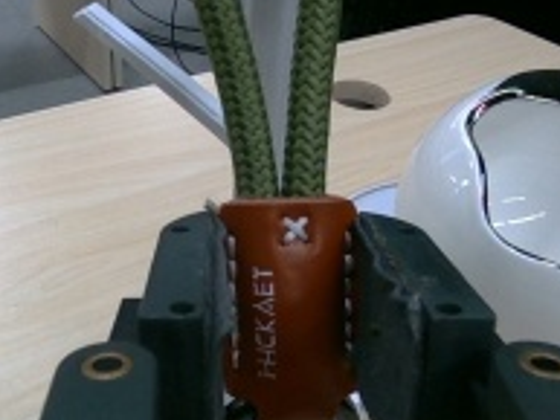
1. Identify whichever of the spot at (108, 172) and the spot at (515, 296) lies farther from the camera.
spot at (108, 172)
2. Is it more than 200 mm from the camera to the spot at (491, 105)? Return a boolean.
True
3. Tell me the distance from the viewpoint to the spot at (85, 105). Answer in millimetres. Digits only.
446
